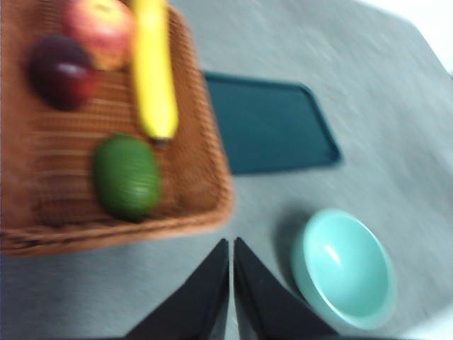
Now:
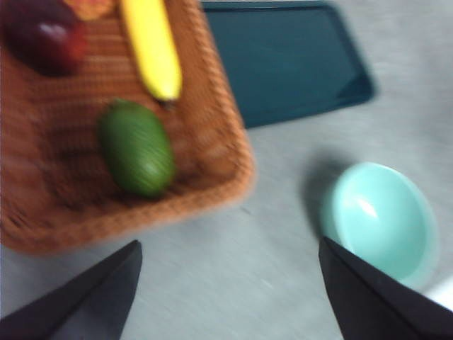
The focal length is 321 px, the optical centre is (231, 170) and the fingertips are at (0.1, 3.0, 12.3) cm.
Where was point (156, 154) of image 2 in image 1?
[146, 179]
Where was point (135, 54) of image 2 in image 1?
[138, 99]
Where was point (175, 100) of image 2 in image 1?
[169, 139]
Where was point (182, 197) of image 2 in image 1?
[163, 221]
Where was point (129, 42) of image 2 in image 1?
[134, 92]
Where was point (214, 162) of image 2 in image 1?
[196, 197]
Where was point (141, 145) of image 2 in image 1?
[133, 169]
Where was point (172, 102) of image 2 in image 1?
[165, 141]
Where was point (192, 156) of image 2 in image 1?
[176, 193]
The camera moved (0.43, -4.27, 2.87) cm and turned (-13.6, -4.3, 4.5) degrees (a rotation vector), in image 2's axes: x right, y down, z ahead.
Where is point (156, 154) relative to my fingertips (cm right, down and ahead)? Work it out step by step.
Same point in image 1: (146, 179)
Lens distortion: small
With the camera's turn undone = (146, 179) rotated by (13.6, 4.3, -4.5) degrees = (168, 108)
Parallax in y = 108 - 154 = -46 px
Pixels from centre = 108 - 170 = -62 px
Depth = (focal length * move down - pixels from centre * move ahead) / parallax = (321 * (-4.27) - (-62) * 2.87) / (-46) = (-1370.67 - (-177.94)) / (-46) = -1192.73 / (-46) = 25.9 cm
Right of the camera = (x - centre x) * depth / focal length = (156 - 231) * 25.9 / 321 = -6.1 cm
Down from the camera = (y - centre y) * depth / focal length = (154 - 170) * 25.9 / 321 = -1.3 cm
Offset = (right, down, depth) - fingertips = (-6.1, -1.3, 25.9) - (0.1, 3.0, 12.3) = (-6.2, -4.3, 13.6) cm
Between the fingers? no
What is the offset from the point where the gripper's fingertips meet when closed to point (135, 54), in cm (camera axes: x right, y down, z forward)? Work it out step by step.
Same point in image 1: (138, 99)
Lens distortion: small
With the camera's turn undone = (138, 99) rotated by (13.6, 4.3, -4.5) degrees = (148, 23)
Parallax in y = 23 - 54 = -31 px
Pixels from centre = 23 - 170 = -147 px
Depth = (focal length * move down - pixels from centre * move ahead) / parallax = (321 * (-4.27) - (-147) * 2.87) / (-31) = (-1370.67 - (-421.89)) / (-31) = -948.78 / (-31) = 30.6 cm
Right of the camera = (x - centre x) * depth / focal length = (135 - 231) * 30.6 / 321 = -9.2 cm
Down from the camera = (y - centre y) * depth / focal length = (54 - 170) * 30.6 / 321 = -11.1 cm
Offset = (right, down, depth) - fingertips = (-9.2, -11.1, 30.6) - (0.1, 3.0, 12.3) = (-9.3, -14.1, 18.3) cm
Between the fingers? no
